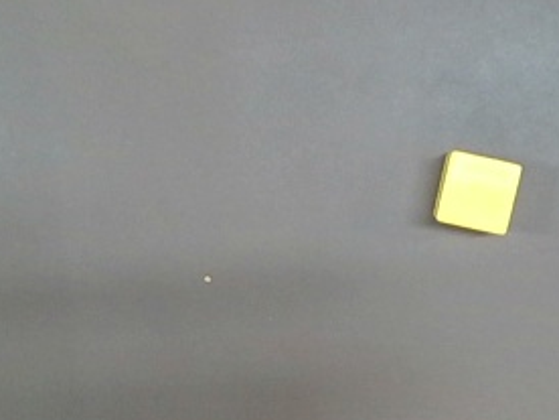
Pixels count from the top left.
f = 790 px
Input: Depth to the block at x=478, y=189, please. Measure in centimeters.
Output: 54.0
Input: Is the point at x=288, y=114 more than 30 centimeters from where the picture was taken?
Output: yes
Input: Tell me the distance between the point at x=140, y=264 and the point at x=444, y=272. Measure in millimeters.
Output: 232
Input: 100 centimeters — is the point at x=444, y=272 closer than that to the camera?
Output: yes
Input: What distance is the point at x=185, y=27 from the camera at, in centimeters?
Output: 60.0
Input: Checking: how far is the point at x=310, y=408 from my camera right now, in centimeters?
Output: 60.6
